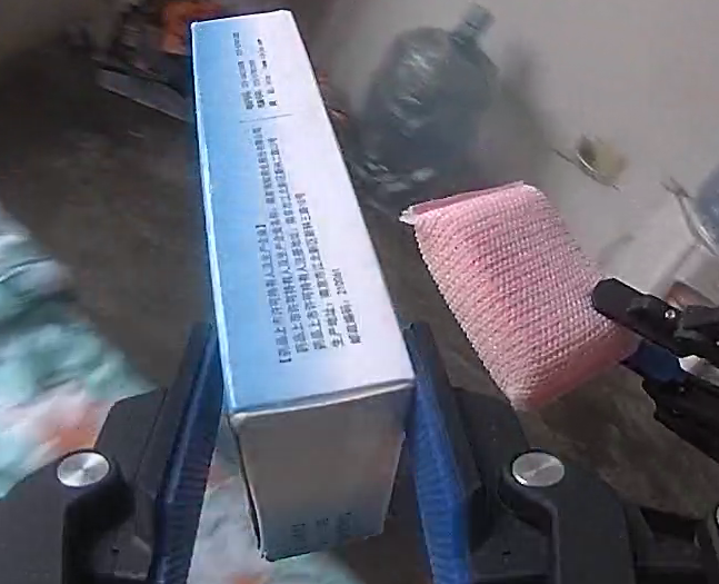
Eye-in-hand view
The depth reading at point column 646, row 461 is one hundred thirty-five centimetres.
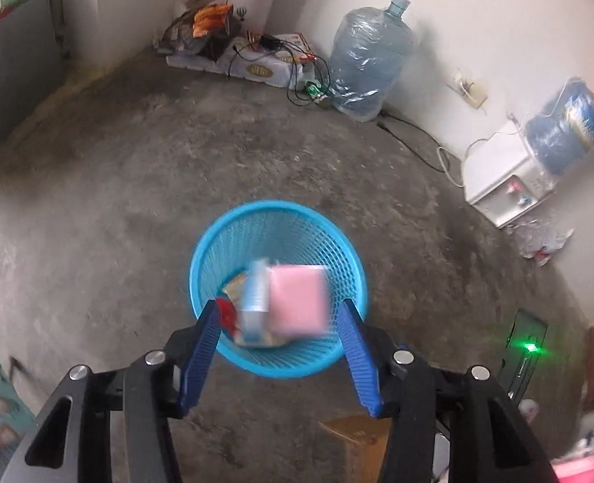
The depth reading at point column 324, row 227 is forty-three centimetres.
